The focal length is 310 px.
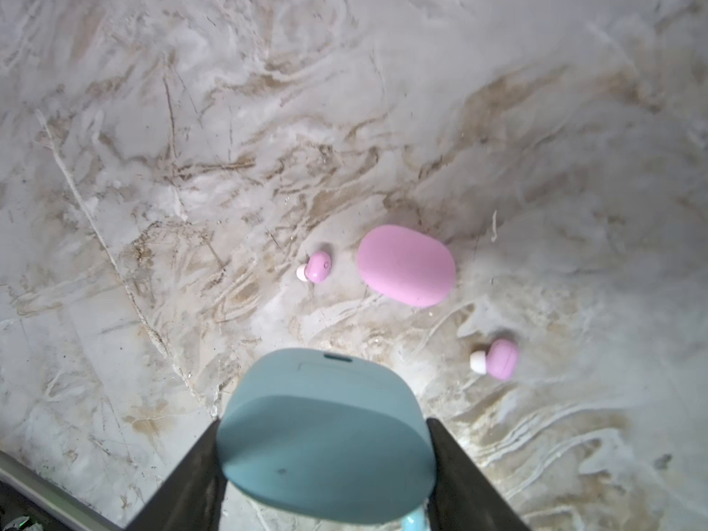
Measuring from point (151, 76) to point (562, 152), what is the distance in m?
0.33

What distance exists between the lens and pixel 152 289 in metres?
0.26

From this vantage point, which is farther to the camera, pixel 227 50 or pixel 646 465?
pixel 227 50

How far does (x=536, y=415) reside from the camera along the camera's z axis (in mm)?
195

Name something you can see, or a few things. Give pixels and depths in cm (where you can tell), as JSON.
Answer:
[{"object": "pale blue charging case", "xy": [325, 435], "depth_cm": 7.8}, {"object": "blue earbud", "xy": [414, 526]}, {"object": "shut pink charging case", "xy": [405, 265], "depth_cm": 18.7}]

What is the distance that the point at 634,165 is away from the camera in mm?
184

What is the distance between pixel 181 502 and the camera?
0.06m

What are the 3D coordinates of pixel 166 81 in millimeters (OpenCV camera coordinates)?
(-170, -156, 259)

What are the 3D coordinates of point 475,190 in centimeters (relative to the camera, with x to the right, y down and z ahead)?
(7.5, -4.5, 20.2)

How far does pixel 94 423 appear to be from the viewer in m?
0.28

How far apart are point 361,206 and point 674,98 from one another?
0.17 m

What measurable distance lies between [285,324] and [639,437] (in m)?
0.22

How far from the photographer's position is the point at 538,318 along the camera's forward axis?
0.638 feet

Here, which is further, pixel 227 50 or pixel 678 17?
pixel 227 50

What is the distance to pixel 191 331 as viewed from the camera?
0.25 meters

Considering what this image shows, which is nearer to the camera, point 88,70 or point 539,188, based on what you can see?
point 539,188

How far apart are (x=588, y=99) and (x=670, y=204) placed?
2.68 inches

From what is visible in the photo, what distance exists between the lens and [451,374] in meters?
0.21
